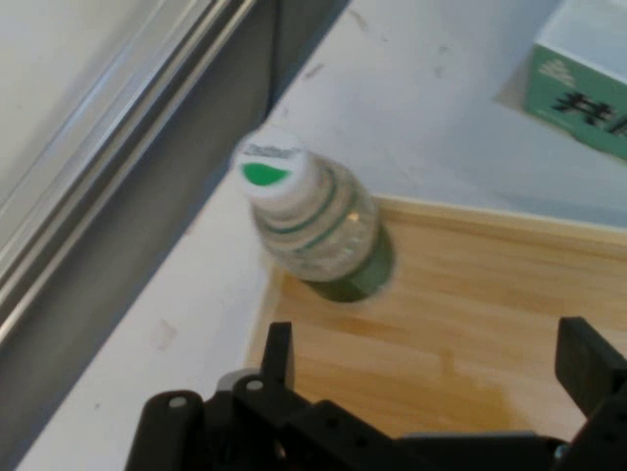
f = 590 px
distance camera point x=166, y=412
11.6 cm
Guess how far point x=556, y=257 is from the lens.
38.1 cm
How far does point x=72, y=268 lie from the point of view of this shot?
65.2 cm
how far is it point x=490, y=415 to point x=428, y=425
3.8 cm
